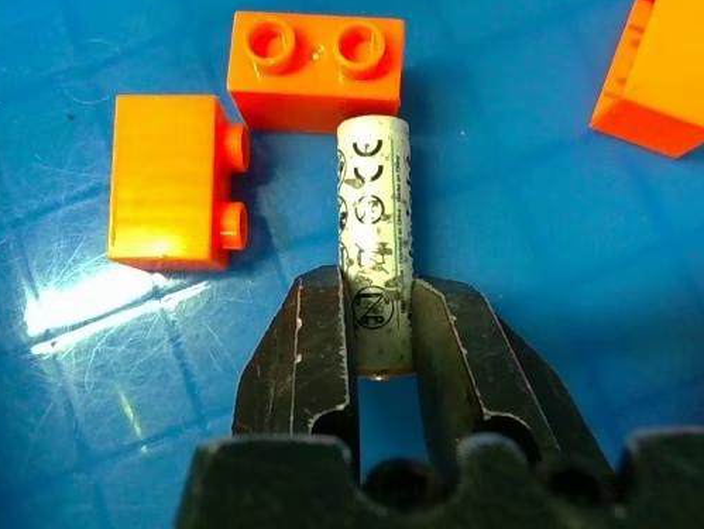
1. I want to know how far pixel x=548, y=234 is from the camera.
Roughly 111 mm
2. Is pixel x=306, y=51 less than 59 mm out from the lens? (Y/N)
N
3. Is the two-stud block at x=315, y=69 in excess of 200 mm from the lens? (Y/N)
N
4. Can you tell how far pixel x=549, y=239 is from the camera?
Roughly 111 mm
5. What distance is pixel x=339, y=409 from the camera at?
Roughly 66 mm
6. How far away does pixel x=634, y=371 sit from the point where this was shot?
Roughly 109 mm
